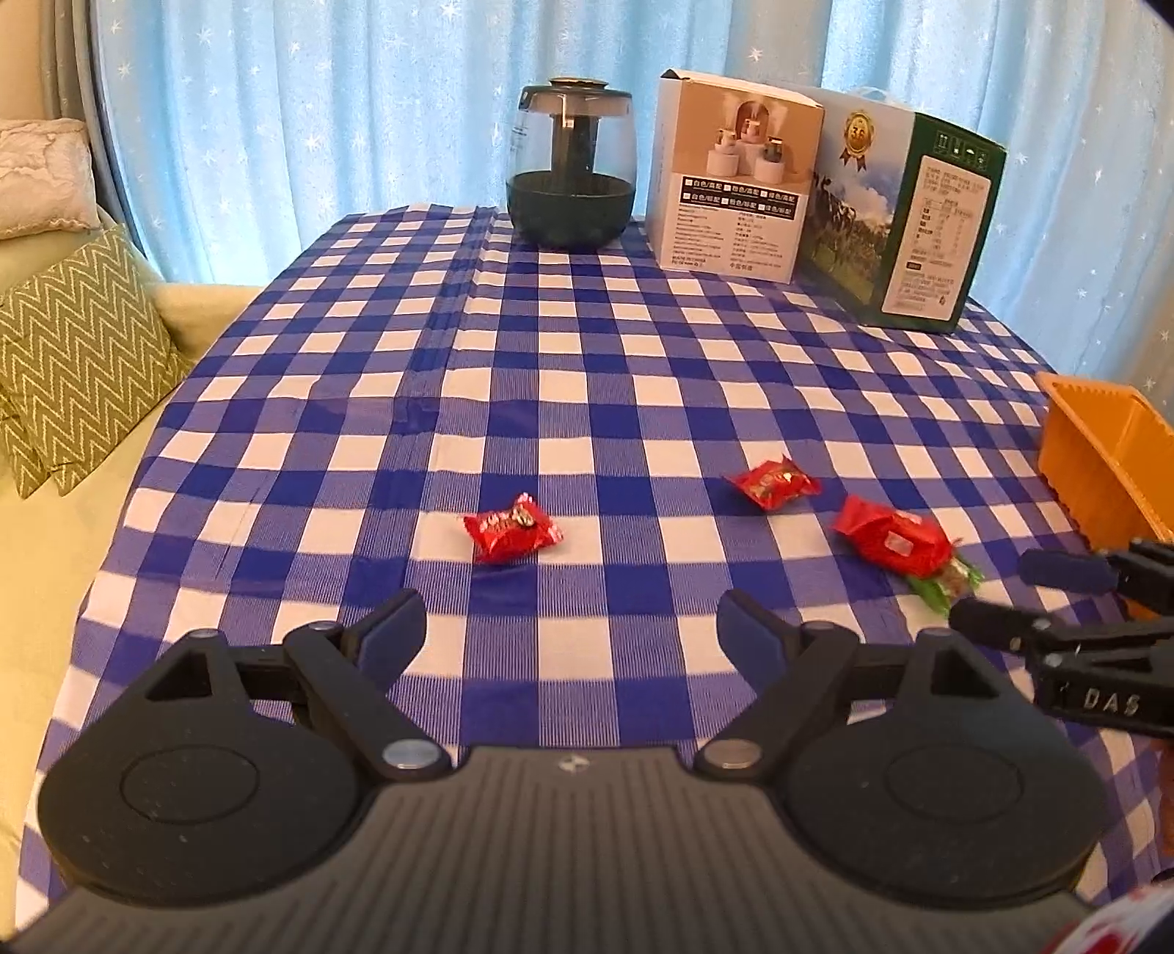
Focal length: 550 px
Tap the red candy at (503, 534) on its left side, camera view. Does the red candy at (503, 534) end up farther or closer, relative to the red sweet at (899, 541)?
Closer
The arm nudges the red sweet directly toward the red candy at (503, 534). In which image direction does the red sweet move, right or left?
Left
